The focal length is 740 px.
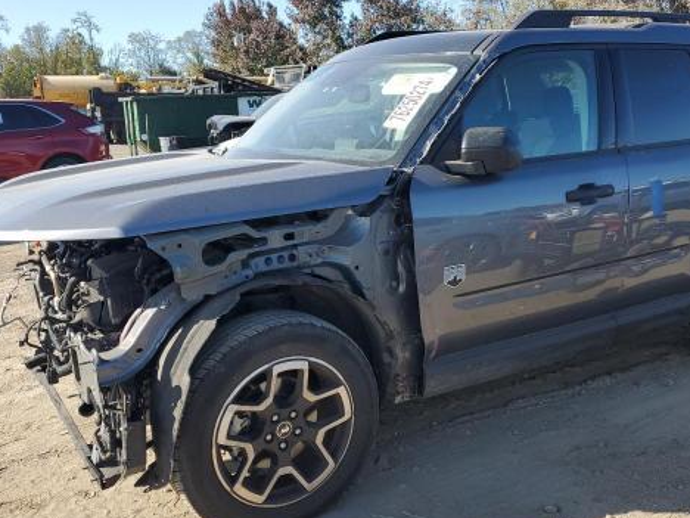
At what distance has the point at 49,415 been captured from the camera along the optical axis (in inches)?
167

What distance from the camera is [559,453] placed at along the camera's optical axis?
3.53m

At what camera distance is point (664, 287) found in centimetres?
405

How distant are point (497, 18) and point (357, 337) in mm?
16277

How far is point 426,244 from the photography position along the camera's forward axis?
315 cm

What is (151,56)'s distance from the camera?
71.2 m

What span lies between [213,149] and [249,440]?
84.7 inches

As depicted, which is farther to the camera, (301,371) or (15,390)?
(15,390)

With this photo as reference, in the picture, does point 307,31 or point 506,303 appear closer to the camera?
point 506,303

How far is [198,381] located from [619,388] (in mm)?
2639

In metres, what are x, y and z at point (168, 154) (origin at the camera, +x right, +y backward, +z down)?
(-1.06, -4.57, -0.63)

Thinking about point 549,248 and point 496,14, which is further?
point 496,14

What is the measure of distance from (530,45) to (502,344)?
4.79 feet

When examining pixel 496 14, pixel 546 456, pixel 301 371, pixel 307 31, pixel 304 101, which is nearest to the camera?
pixel 301 371

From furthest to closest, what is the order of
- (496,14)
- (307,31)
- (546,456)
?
(307,31)
(496,14)
(546,456)

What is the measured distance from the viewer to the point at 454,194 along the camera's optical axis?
3.21m

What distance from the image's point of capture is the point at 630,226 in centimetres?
376

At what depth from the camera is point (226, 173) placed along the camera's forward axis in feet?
10.8

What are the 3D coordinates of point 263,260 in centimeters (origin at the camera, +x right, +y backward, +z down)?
(-32, -296, 1)

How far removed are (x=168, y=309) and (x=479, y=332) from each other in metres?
1.42

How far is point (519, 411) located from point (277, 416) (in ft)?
5.32

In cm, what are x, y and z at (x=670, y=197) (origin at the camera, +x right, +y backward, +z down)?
(175, -390, -34)

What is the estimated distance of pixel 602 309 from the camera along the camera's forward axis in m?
3.81
